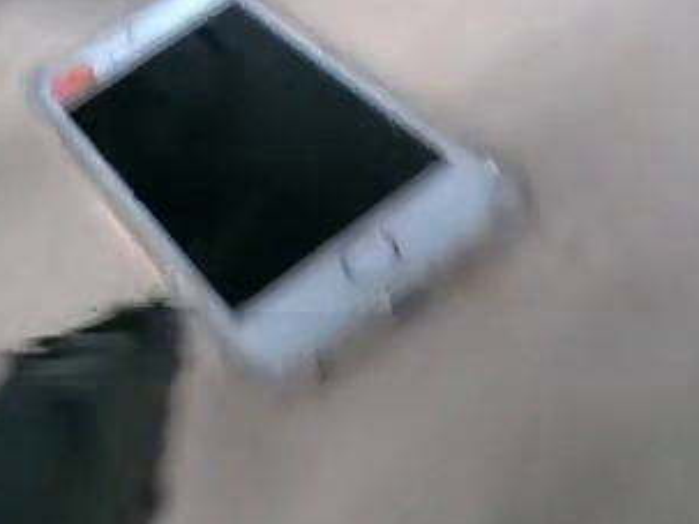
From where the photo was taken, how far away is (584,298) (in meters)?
0.14

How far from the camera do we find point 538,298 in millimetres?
140

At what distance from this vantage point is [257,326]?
0.15 m

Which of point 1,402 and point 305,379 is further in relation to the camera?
point 305,379

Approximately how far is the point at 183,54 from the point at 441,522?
0.13 meters

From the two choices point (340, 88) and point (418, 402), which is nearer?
point (418, 402)

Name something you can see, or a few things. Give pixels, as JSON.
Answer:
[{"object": "phone", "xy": [257, 160]}]

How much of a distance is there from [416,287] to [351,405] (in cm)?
2.4

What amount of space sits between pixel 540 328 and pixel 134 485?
7.3 cm

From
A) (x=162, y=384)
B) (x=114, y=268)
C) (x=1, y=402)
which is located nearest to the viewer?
(x=1, y=402)

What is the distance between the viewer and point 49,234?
0.19 meters

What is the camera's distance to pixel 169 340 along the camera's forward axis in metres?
0.10

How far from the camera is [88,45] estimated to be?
0.22 m

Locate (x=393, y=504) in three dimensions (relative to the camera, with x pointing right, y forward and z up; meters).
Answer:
(0.006, 0.125, -0.034)

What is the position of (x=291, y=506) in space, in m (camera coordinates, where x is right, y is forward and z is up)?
(-0.008, 0.129, -0.035)

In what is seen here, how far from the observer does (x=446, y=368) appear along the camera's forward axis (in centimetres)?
13.8

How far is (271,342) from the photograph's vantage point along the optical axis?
15.1 centimetres

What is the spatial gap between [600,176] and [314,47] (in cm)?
7.5
